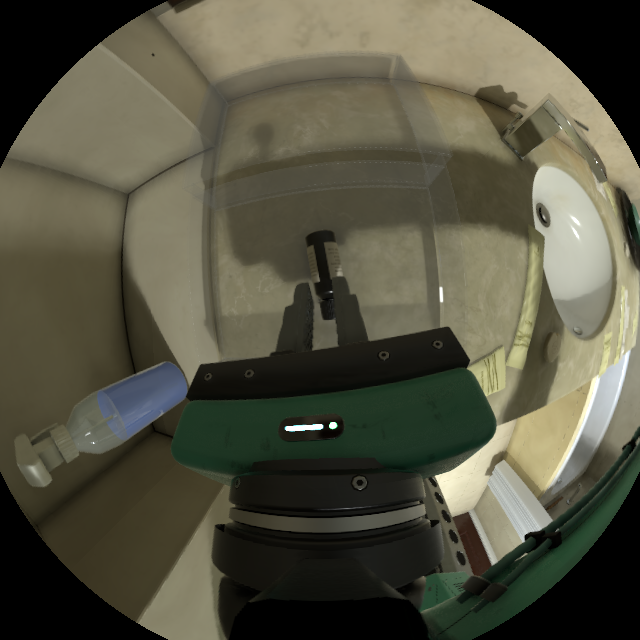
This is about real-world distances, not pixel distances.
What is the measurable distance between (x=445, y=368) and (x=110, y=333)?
41.7 centimetres

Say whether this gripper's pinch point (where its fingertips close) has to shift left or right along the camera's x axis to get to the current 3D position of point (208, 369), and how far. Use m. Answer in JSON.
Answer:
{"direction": "left", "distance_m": 0.051}

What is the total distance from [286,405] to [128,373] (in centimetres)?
38.2

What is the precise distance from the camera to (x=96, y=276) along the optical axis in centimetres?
19.7

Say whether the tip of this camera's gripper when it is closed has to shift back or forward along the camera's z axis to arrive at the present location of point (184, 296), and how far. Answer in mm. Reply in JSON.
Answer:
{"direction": "forward", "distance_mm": 78}

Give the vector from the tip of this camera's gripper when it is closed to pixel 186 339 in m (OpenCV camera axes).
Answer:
(-0.182, 0.049, 0.086)

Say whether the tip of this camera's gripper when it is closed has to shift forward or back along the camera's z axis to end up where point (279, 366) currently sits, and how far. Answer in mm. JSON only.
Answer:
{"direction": "back", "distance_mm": 86}

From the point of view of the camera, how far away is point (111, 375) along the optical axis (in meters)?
0.22

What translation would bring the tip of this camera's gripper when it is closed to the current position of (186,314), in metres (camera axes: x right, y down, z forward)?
(-0.178, 0.015, 0.081)

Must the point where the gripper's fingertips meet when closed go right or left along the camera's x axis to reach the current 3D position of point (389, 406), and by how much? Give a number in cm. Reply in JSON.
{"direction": "right", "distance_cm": 1.8}

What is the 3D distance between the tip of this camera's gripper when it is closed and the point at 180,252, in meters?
0.21

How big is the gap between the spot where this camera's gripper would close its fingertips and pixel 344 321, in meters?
0.06

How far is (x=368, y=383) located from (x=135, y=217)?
42.1 cm

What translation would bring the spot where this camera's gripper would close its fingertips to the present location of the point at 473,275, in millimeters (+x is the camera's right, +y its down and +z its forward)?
(179, -30, 39)

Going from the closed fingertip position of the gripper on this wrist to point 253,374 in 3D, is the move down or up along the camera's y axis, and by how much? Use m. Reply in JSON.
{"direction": "down", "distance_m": 0.043}

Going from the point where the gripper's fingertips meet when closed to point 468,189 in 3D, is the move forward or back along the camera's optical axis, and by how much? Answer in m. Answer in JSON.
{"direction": "forward", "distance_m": 0.024}

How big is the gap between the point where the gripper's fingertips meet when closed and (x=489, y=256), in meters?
0.22

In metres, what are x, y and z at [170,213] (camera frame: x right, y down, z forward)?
(-0.217, -0.155, 0.230)

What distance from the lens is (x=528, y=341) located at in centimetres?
19.5

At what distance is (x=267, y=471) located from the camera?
43 millimetres
